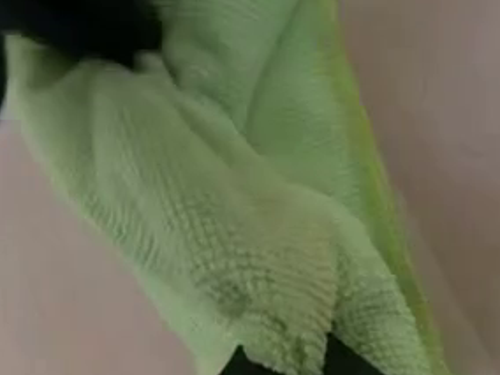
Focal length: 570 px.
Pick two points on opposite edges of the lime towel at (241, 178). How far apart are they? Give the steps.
Actual span ~ 7.2 cm
Edge pixels: (91, 221), (374, 141)
Span in the image = sqrt((374 - 91)**2 + (221 - 141)**2) = 294 px
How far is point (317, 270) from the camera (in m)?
0.11
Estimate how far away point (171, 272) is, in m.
0.12
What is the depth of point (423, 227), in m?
0.14
